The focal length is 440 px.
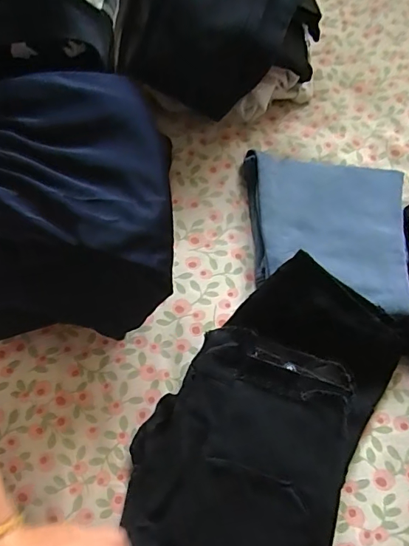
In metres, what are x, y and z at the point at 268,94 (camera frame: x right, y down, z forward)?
(0.084, -0.250, 0.679)

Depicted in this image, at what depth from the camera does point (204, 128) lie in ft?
2.214

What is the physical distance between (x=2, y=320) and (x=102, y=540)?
25.2 cm

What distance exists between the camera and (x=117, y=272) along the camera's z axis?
0.461m

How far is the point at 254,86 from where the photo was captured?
25.55 inches

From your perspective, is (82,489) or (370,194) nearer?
(82,489)

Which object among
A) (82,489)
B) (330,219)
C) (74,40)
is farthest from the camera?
(330,219)

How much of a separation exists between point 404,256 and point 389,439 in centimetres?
22.0

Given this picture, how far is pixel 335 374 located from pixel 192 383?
15.9cm

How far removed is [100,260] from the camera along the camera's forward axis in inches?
17.76

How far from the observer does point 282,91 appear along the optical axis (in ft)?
2.307

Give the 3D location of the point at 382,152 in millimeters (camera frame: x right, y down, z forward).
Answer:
(250, -170, 709)

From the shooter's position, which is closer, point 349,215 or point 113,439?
point 113,439

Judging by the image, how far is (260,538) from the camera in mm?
438

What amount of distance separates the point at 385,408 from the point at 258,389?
163mm

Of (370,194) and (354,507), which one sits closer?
(354,507)

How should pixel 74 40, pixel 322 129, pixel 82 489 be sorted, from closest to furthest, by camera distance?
pixel 82 489 → pixel 74 40 → pixel 322 129

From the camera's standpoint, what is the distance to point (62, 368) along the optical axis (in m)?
0.519

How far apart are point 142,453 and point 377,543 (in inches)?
10.36

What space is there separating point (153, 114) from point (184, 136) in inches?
2.11

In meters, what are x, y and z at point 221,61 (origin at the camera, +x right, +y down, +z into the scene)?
(0.016, -0.270, 0.613)

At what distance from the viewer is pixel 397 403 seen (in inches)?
21.49

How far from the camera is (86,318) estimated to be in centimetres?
48.7
